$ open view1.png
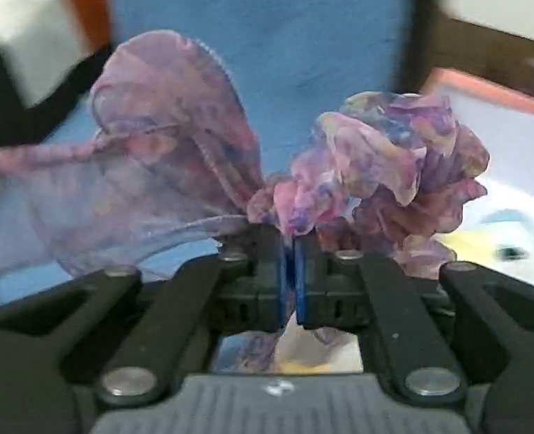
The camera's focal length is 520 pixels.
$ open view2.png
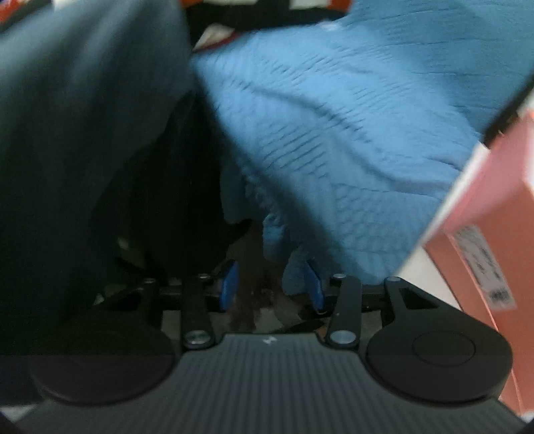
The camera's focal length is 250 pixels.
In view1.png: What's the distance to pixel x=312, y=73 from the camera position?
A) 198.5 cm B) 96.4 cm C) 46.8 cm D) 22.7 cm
C
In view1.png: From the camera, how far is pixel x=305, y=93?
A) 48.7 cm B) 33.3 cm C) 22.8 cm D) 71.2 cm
A
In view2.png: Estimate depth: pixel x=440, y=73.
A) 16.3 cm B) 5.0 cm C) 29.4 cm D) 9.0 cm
C
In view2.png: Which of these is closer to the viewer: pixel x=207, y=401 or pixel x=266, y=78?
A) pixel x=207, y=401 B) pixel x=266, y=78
A
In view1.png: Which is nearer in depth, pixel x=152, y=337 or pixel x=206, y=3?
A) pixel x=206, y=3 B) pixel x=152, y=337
B
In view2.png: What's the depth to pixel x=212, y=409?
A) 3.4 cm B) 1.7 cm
A
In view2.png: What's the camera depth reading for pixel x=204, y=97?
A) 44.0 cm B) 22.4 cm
B
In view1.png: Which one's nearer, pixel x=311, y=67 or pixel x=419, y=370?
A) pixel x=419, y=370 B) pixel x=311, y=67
A
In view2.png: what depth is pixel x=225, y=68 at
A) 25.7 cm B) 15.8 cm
A
